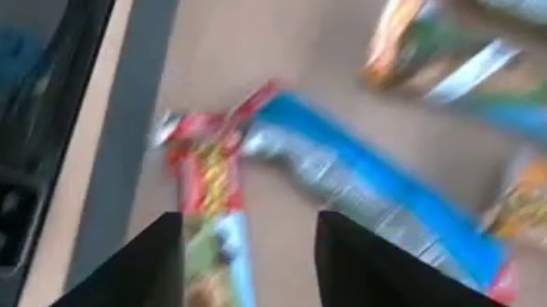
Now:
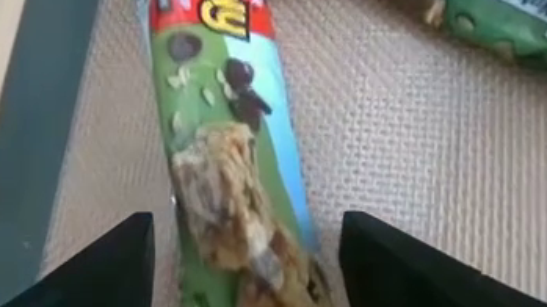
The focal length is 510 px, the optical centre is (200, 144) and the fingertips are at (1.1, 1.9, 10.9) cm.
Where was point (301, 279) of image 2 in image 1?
out of view
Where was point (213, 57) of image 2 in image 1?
[209, 230]
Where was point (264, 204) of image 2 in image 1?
out of view
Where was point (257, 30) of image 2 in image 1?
[233, 208]
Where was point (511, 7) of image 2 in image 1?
[360, 214]
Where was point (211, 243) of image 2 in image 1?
out of view
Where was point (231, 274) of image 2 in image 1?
out of view
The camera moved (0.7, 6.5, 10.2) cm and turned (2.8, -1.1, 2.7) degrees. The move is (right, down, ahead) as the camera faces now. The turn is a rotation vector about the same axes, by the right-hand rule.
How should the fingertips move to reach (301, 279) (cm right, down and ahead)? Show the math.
In image 1: out of view, so can't triangulate
Depth by eye ≈ 9.6 cm
Right of the camera = (x - centre x) × depth / focal length = (301 - 200) × 9.6 / 510 = 1.9 cm
Down from the camera = (y - centre y) × depth / focal length = (279 - 144) × 9.6 / 510 = 2.5 cm
From the fingertips = (right, down, depth) - fingertips = (1.9, 2.5, 9.6) - (1.1, 1.9, 10.9) = (0.8, 0.6, -1.3) cm
If I closed now, would that point be between the fingertips? yes
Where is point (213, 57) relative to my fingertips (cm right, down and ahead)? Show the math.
In image 1: (209, 230)
Lens distortion: small
With the camera's turn undone = (209, 230) rotated by (-2.8, 1.1, -2.7) degrees = (224, 255)
Disparity in y = 255 - 57 = 198 px
Pixels from centre = 255 - 144 = 111 px
Depth = (focal length × move down - pixels from centre × move ahead) / disparity = (510 × 6.5 - 111 × 10.2) / 198 = (3315 - 1132.2) / 198 = 2182.8 / 198 = 11.0 cm
Right of the camera = (x - centre x) × depth / focal length = (213 - 200) × 11.0 / 510 = 0.3 cm
Down from the camera = (y - centre y) × depth / focal length = (57 - 144) × 11.0 / 510 = -1.9 cm
From the fingertips = (right, down, depth) - fingertips = (0.3, -1.9, 11.0) - (1.1, 1.9, 10.9) = (-0.8, -3.8, 0.1) cm
If I closed now, would that point be between the fingertips? no
